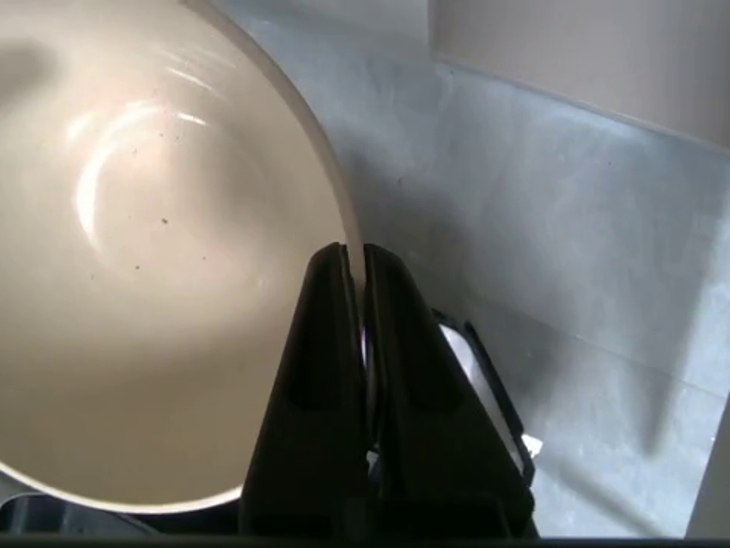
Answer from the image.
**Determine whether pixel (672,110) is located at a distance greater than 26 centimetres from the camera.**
Yes

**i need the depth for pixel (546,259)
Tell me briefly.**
Its depth is about 70.3 centimetres.

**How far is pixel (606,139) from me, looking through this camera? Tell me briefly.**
About 68.5 centimetres from the camera.

